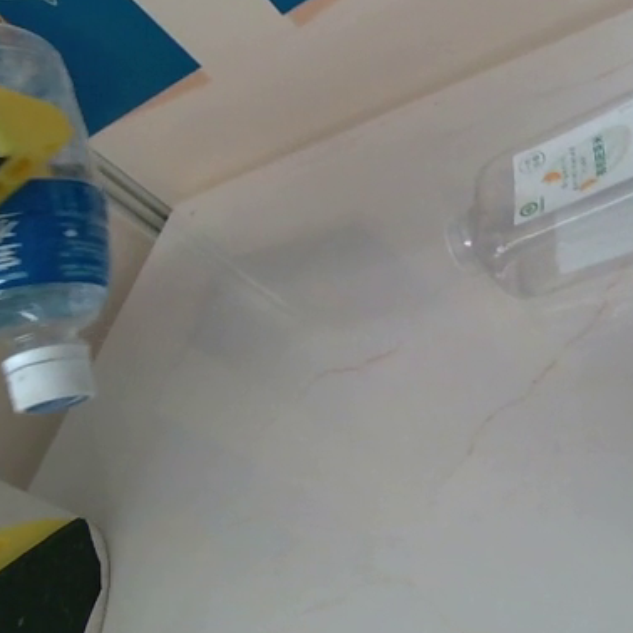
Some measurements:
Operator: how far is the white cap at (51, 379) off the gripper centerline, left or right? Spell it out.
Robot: Fourteen centimetres to the left
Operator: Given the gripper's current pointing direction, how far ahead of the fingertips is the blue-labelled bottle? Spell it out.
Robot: Sixteen centimetres
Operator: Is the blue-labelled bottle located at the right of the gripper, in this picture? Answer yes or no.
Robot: No
